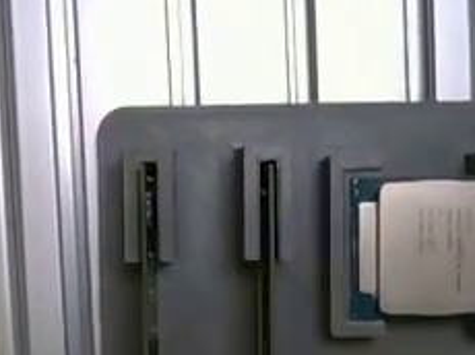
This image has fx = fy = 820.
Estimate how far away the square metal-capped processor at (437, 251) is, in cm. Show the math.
Actual size ~ 4.2 cm
Opposite edges: (437, 180), (437, 314)
Size in the image = 314 - 180 = 134 px
Distance = focal length * actual size / size in the image = 820 * 4.2 / 134 = 25.7 cm
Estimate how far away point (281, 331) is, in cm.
26.8
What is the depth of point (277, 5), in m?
0.270
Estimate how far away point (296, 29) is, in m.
0.272
